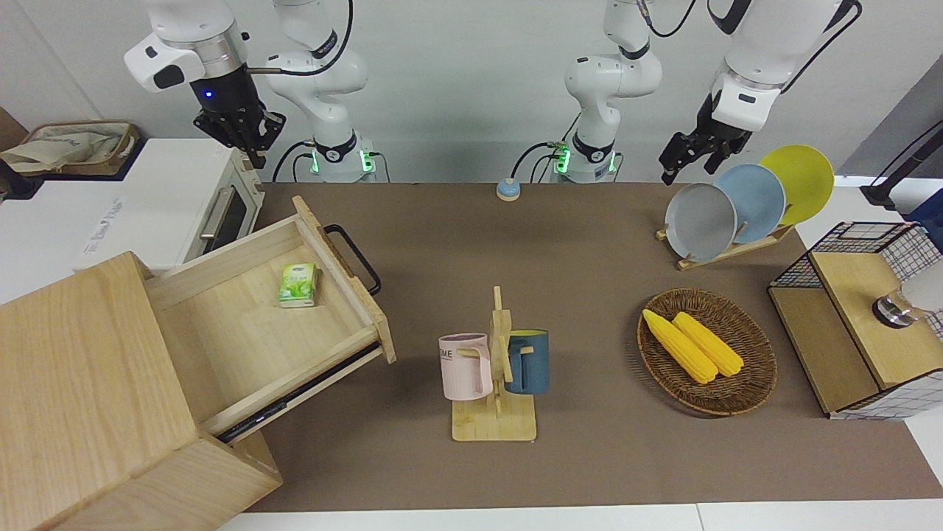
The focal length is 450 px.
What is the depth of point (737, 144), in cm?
75.6
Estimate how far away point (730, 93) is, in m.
0.609
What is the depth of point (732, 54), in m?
0.609
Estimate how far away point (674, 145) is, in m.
0.714
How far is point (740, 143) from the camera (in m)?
0.752
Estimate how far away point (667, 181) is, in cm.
77.8
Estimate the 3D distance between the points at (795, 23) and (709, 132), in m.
0.175
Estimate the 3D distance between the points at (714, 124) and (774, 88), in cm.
8.5
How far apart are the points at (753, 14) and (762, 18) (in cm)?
2.0
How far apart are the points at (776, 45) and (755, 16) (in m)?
0.045
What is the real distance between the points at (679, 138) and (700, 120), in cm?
3.9
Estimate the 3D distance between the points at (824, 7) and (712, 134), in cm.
19.8
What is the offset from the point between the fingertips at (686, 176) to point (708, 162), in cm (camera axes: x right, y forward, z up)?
4.0, 0.0, 2.5
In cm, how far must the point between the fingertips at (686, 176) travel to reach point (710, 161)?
4.8
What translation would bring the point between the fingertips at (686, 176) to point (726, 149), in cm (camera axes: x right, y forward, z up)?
3.7, -5.9, 3.3
